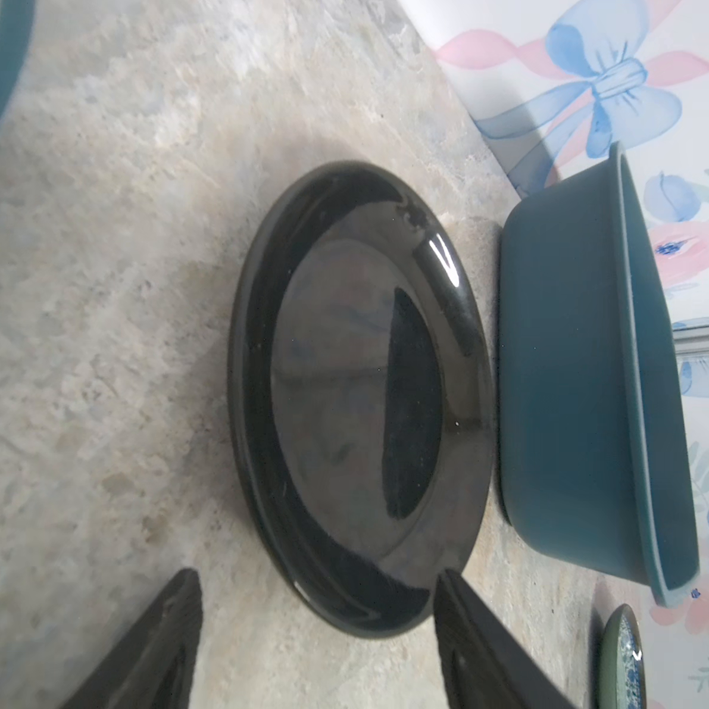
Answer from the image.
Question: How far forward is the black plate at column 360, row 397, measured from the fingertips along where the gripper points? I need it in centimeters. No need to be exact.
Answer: 6 cm forward.

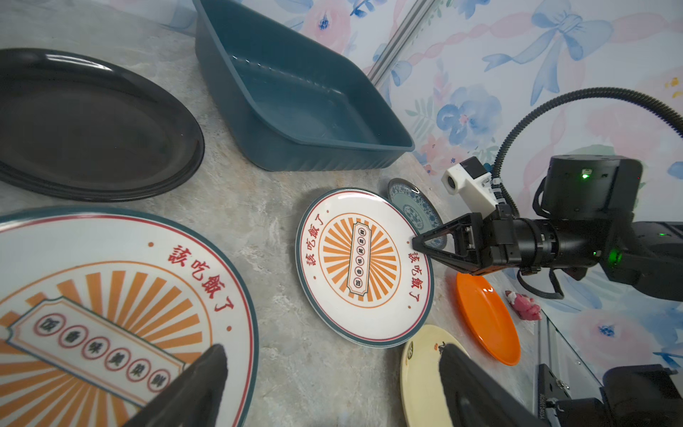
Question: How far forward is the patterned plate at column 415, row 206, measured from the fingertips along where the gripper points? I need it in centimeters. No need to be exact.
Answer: 37 cm forward.

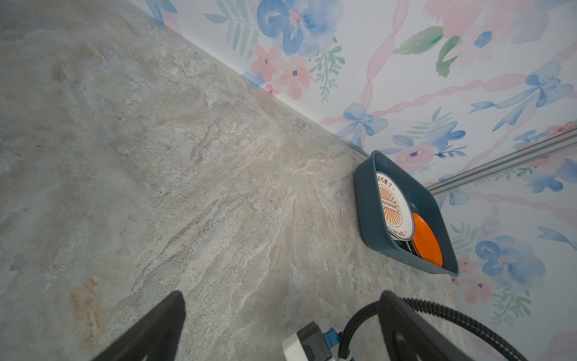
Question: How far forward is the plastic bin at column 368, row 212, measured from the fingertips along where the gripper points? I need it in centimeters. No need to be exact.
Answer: 31 cm forward.

